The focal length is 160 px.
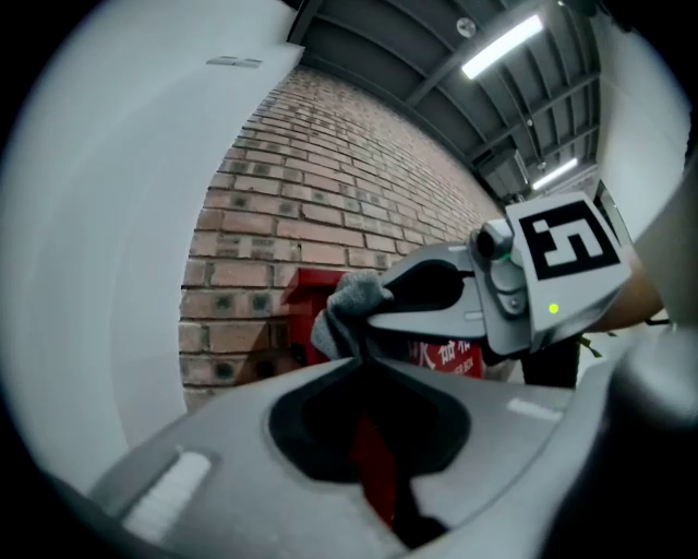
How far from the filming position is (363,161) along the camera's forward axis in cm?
60.9

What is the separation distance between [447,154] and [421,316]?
242.9 cm

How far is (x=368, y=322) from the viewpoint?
0.13 metres

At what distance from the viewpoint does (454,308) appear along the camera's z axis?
0.11 metres

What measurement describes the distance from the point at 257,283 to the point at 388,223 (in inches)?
17.65

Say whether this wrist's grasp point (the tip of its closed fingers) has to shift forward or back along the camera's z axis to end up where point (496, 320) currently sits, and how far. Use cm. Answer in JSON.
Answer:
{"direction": "back", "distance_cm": 2.2}

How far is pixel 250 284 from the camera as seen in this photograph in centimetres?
29.3

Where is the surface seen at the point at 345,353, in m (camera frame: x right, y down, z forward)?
(-0.008, 0.060, 0.122)

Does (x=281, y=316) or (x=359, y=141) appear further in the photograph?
(x=359, y=141)

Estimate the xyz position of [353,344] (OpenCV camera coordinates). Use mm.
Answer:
(-1, 54, 124)

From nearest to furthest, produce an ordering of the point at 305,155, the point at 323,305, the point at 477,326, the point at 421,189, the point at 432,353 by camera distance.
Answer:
1. the point at 477,326
2. the point at 323,305
3. the point at 432,353
4. the point at 305,155
5. the point at 421,189

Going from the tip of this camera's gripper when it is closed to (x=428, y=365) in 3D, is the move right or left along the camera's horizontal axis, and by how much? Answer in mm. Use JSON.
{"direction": "right", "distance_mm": 88}

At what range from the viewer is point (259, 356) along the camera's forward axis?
0.861ft

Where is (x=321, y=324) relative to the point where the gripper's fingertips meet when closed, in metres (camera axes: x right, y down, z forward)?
(-0.035, -0.016, 0.014)

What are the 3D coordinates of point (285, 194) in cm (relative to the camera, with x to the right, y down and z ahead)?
(-18.4, -21.4, 38.6)

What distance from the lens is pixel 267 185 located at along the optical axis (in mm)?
367

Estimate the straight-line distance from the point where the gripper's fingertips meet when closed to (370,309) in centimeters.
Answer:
3.4

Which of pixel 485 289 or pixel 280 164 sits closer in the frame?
pixel 485 289

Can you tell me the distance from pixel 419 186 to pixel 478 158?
2.61 meters

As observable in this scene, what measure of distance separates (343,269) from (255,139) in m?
0.51

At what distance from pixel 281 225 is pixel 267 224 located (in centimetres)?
3.3

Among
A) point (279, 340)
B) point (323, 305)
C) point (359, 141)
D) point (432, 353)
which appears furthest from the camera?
point (359, 141)

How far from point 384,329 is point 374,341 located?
0.055 feet

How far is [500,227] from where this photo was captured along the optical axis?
0.09 m

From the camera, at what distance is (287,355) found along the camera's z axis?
0.29 metres

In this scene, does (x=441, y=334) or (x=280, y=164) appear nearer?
(x=441, y=334)

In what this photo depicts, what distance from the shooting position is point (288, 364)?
0.28m
